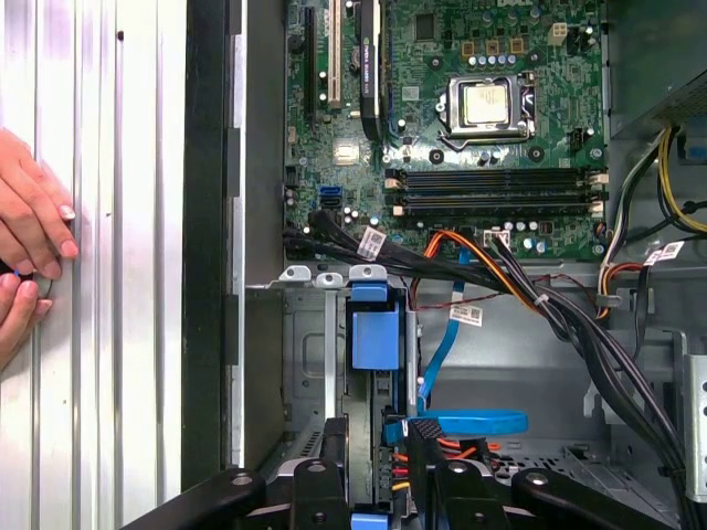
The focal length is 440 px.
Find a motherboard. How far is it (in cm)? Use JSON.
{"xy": [450, 115], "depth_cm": 33.8}
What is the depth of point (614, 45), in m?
0.34
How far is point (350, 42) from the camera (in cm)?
35.0
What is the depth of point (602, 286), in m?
0.31
